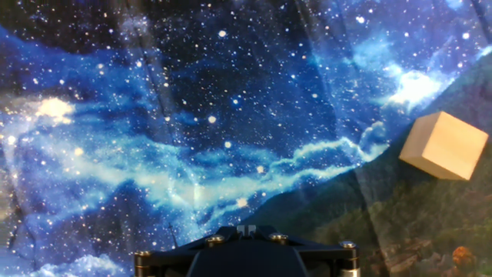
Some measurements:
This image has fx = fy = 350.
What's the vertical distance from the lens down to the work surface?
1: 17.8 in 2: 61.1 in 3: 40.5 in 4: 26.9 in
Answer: 1
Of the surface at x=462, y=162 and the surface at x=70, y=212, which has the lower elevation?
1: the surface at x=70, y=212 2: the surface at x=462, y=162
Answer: 1
